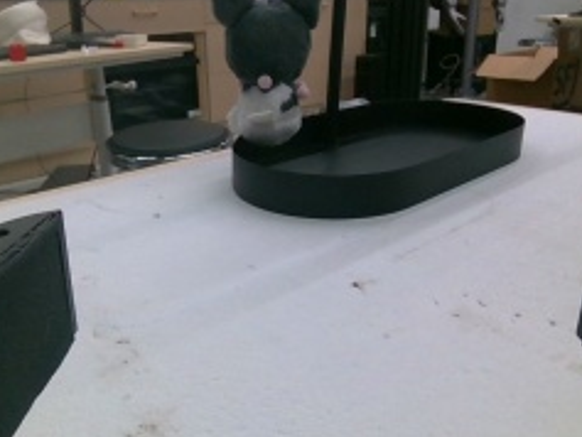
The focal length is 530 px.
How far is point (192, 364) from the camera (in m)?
0.207
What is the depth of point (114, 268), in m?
0.283
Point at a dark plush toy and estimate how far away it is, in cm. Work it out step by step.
Pixel: (271, 25)
Endpoints: (263, 1), (263, 143)
Apparent size = 143 − 1 = 142 px
Real size ≈ 10.4 cm
Depth = focal length × real size ÷ apparent size = 530 × 10.4 ÷ 142 = 38.8 cm
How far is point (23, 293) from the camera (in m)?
0.081
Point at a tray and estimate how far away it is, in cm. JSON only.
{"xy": [372, 158], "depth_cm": 46.5}
